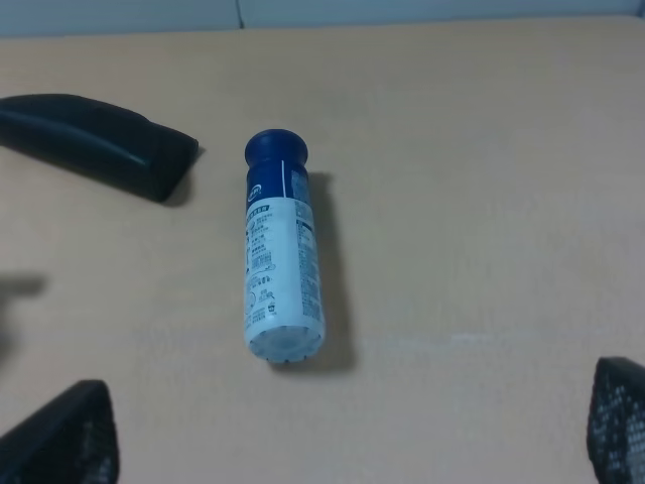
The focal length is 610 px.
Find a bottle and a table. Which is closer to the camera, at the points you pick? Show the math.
Bottle: at (282, 259), depth ≈ 38.7 cm
Table: at (483, 151), depth ≈ 54.6 cm
Comparison: 38.7 < 54.6
Closer: bottle
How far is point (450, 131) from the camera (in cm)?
56.5
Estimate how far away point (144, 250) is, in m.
0.48
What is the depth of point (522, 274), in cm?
45.6
